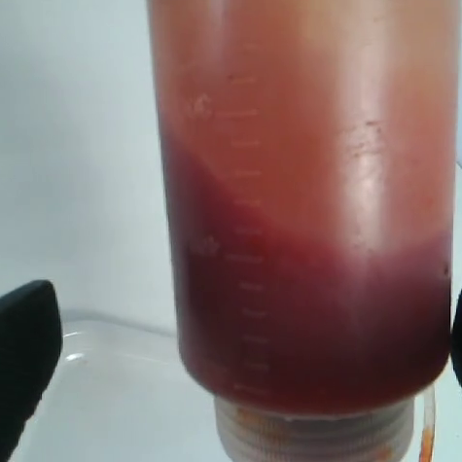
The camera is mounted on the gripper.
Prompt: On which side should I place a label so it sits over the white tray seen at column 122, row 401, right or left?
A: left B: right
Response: A: left

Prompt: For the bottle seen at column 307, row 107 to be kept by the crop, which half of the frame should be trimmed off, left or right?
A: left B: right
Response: A: left

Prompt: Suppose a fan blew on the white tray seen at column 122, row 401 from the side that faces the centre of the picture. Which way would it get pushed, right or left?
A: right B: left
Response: B: left

